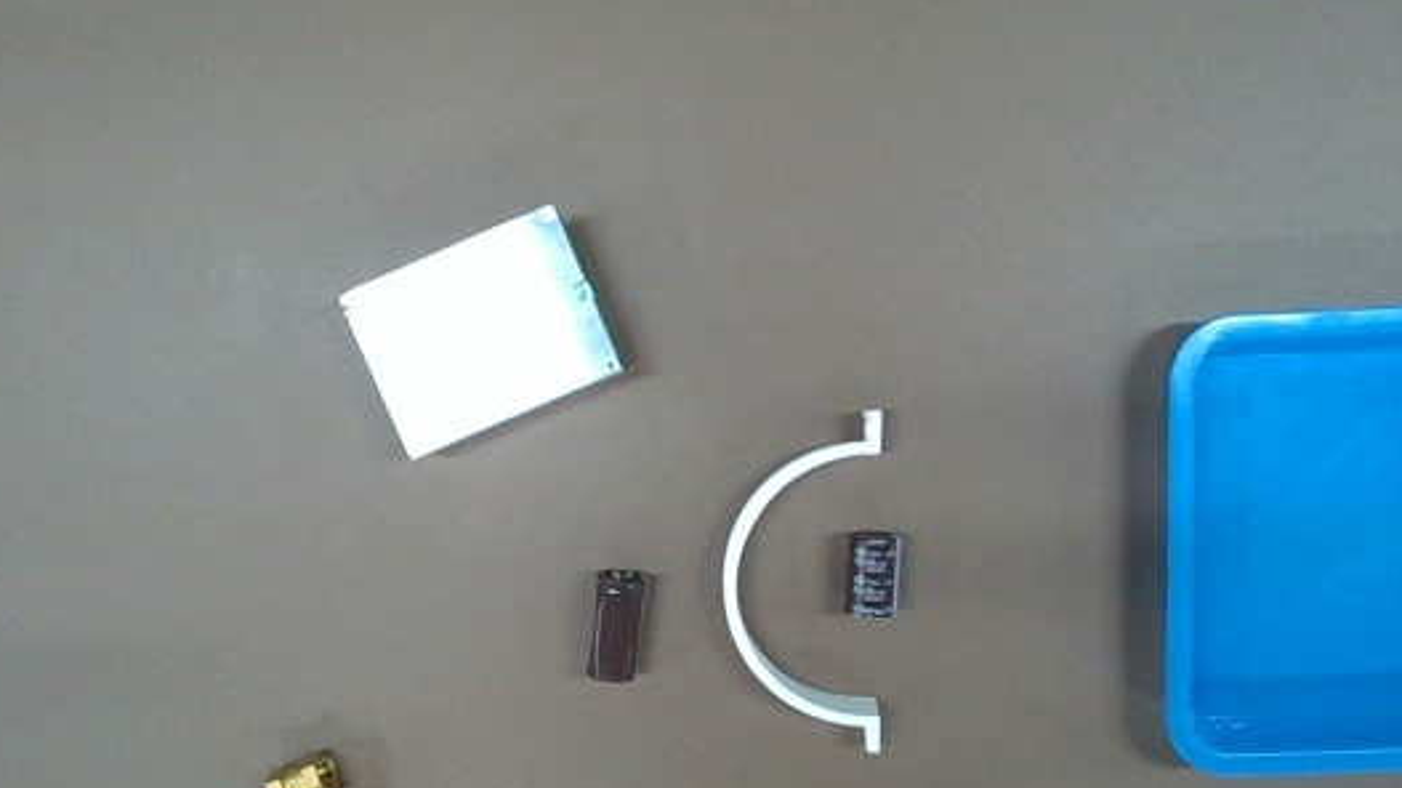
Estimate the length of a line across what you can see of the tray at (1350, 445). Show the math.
Real size ≈ 26.0 cm
Edges: (1351, 312), (1351, 770)
Apparent size = 770 - 312 = 458 px
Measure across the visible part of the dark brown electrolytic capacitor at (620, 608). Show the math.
Real size ≈ 6.4 cm
Edges: (613, 679), (624, 570)
Apparent size = √((624 - 613)² + (679 - 570)²) = 110 px
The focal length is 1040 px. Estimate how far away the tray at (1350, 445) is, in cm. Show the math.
Depth = focal length × real size / apparent size = 1040 × 26.0 / 458 = 59.0 cm
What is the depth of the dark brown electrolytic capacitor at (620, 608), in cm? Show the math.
Depth = focal length × real size / apparent size = 1040 × 6.4 / 110 = 60.5 cm
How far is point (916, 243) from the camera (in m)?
0.593
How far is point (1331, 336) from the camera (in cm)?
57.1
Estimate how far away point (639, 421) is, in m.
0.609
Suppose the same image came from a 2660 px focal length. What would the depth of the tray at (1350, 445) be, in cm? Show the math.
Depth = focal length × real size / apparent size = 2660 × 26.0 / 458 = 151.0 cm
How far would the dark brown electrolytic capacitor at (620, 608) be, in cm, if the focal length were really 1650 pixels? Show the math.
Depth = focal length × real size / apparent size = 1650 × 6.4 / 110 = 96.0 cm
